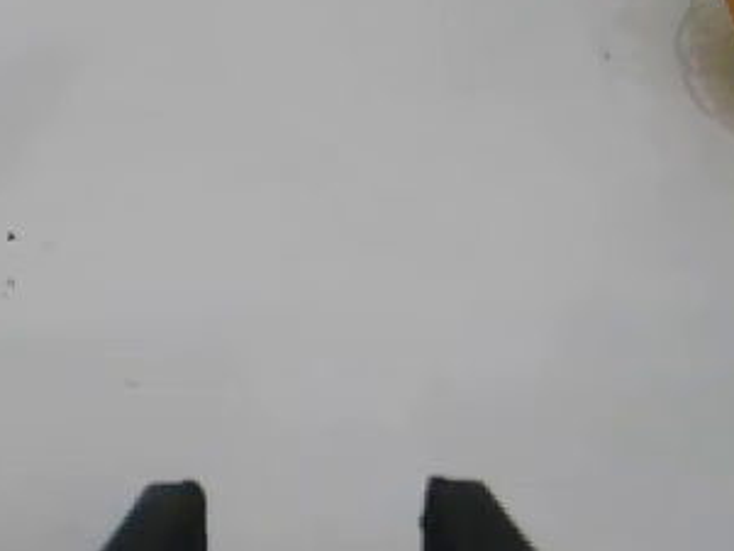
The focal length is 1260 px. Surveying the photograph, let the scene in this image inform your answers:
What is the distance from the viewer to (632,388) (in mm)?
401

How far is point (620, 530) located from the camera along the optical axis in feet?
1.221

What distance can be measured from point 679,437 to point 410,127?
153 millimetres

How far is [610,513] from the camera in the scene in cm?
37.5

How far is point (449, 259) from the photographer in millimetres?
432

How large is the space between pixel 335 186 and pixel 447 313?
0.221 feet

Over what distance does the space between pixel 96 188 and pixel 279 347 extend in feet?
0.319

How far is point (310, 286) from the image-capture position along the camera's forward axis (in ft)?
1.395

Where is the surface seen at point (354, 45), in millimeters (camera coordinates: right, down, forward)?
(-5, -91, 496)

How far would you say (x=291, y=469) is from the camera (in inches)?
15.12

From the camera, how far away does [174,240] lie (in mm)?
437

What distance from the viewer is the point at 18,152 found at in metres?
0.462

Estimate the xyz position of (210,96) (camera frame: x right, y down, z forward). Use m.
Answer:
(-0.060, -0.068, 0.479)

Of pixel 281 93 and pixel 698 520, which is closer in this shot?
pixel 698 520

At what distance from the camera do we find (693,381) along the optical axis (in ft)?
1.321

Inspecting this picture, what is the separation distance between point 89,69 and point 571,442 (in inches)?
9.36

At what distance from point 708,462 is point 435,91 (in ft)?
0.576

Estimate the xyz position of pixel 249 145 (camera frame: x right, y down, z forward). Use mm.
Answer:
(-43, -48, 464)

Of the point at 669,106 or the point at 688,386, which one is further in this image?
the point at 669,106

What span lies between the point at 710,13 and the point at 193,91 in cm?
20.5
